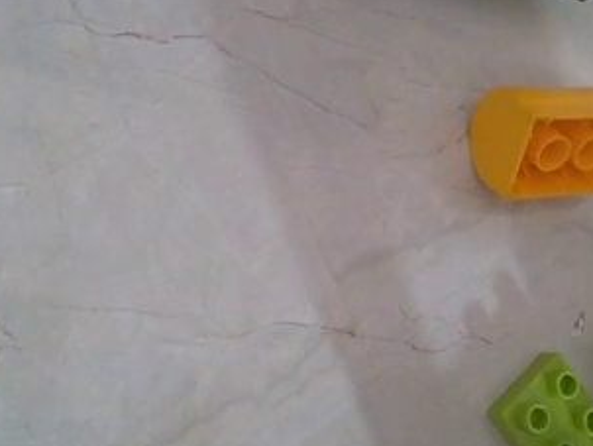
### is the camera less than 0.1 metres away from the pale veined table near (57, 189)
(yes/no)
no

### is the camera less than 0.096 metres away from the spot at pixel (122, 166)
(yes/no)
no

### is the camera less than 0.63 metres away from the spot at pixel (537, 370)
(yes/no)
yes

